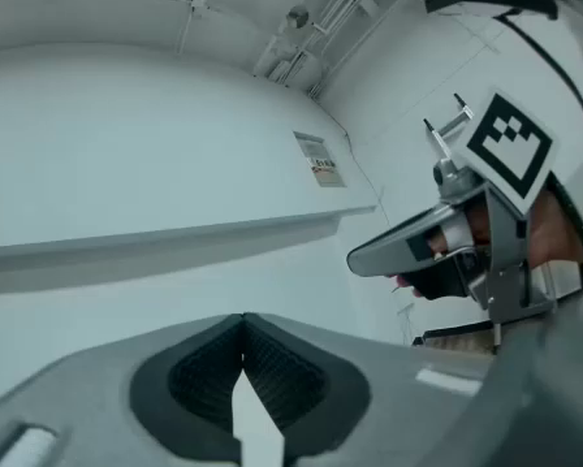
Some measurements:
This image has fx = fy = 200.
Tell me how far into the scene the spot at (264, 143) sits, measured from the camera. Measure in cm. 119.5 cm.
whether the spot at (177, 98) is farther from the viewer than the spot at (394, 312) No.
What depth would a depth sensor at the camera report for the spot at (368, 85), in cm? 175.7 cm.
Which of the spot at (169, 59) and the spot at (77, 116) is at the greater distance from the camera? The spot at (169, 59).
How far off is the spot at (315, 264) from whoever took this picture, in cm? 129.7 cm.
